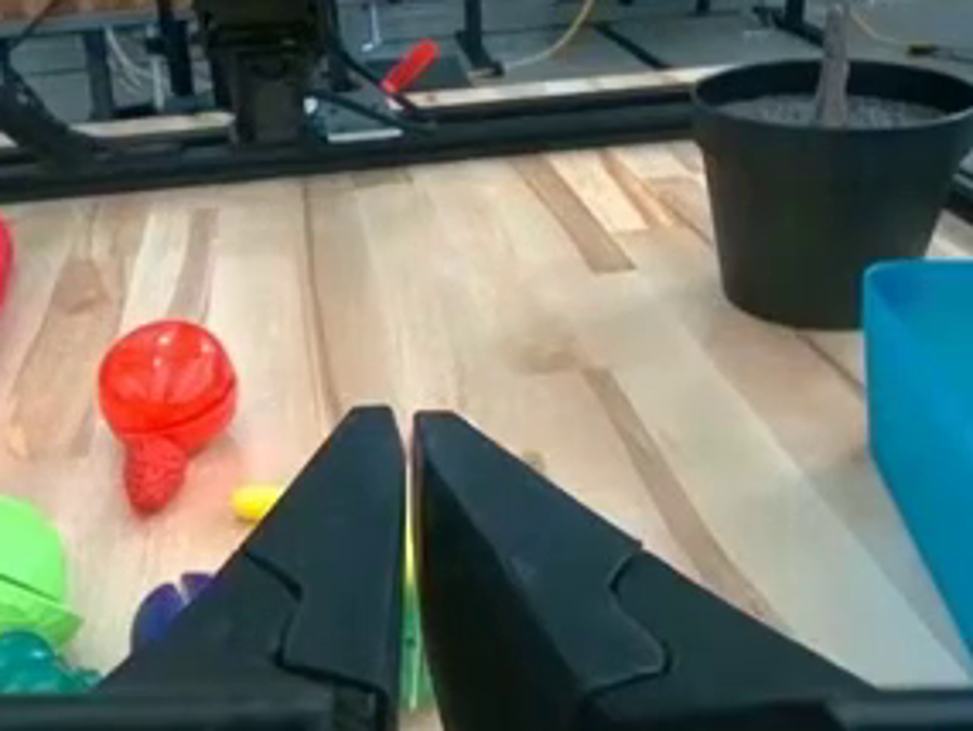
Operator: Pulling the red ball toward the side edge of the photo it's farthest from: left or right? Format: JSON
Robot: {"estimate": "right"}
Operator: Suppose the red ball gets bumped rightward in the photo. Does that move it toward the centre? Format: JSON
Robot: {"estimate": "yes"}
